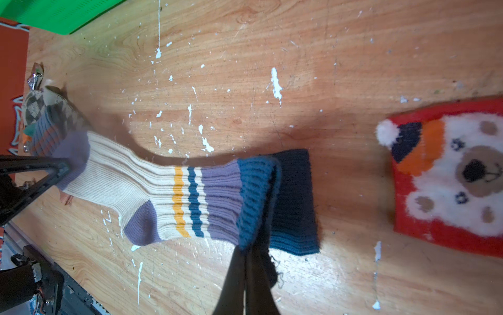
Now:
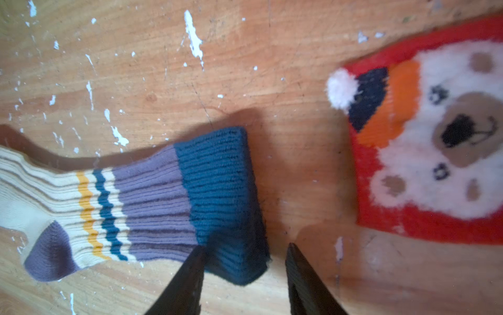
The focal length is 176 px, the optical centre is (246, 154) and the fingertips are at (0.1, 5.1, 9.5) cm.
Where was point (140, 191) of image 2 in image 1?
[217, 188]
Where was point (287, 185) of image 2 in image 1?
[338, 196]
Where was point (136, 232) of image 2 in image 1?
[214, 217]
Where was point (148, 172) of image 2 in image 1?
[223, 176]
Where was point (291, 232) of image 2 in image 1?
[338, 233]
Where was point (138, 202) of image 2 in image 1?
[216, 195]
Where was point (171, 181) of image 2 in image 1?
[236, 187]
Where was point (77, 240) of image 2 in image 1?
[165, 217]
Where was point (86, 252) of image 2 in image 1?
[169, 227]
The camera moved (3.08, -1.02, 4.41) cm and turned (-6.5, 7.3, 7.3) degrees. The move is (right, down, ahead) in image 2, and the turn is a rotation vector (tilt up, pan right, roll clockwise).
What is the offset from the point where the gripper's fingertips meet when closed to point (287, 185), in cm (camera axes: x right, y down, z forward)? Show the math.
Match in image 1: (338, 196)
Lens distortion: small
Without the rotation = (338, 196) rotated by (6.5, -7.3, -7.3) degrees = (313, 164)
Disparity in x = 313 - 287 = 26 px
Pixels from centre = 313 - 246 = 67 px
Depth = (focal length × move right - pixels from centre × move ahead) / disparity = (176 × 3.08 - 67 × 4.41) / 26 = (542.08 - 295.47) / 26 = 246.61 / 26 = 9.5 cm
Right of the camera = (x - centre x) × depth / focal length = (287 - 246) × 9.5 / 176 = 2.2 cm
Down from the camera = (y - centre y) × depth / focal length = (185 - 154) × 9.5 / 176 = 1.7 cm
Offset = (right, down, depth) - fingertips = (2.2, 1.7, 9.5) - (0.1, 5.1, 9.5) = (2.1, -3.4, 0.0) cm
If I closed now, would that point be between the fingertips? no
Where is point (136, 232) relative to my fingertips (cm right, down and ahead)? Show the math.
Match in image 1: (214, 217)
Lens distortion: small
Without the rotation = (214, 217) rotated by (6.5, -7.3, -7.3) degrees = (199, 202)
Disparity in x = 199 - 136 = 63 px
Pixels from centre = 199 - 246 = -47 px
Depth = (focal length × move right - pixels from centre × move ahead) / disparity = (176 × 3.08 - (-47) × 4.41) / 63 = (542.08 - (-207.27)) / 63 = 749.35 / 63 = 11.9 cm
Right of the camera ≈ -7.4 cm
Down from the camera ≈ 4.9 cm
Offset = (right, down, depth) - fingertips = (-7.4, 4.9, 11.9) - (0.1, 5.1, 9.5) = (-7.5, -0.2, 2.4) cm
If I closed now, would that point be between the fingertips? no
